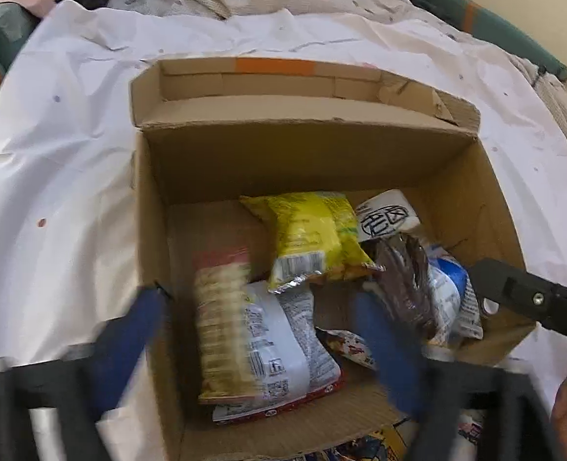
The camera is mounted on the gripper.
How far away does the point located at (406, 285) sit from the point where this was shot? 21.7 centimeters
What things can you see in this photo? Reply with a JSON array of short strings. ["open cardboard box", "yellow packet", "red and tan packet", "white and grey packet", "dark brown packet", "blue and white packet", "white sheet", "blurry gripper fingers", "black bar at the right edge"]
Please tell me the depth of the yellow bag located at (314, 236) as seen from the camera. 19.9 centimeters
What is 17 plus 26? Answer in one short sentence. 17 plus 26 is 43.
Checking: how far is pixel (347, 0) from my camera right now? 66.3 centimeters
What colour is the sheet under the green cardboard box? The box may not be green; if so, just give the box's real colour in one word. Brown
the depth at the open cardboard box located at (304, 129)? 18.1 centimeters
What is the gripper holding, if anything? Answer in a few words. Nothing that can be seen
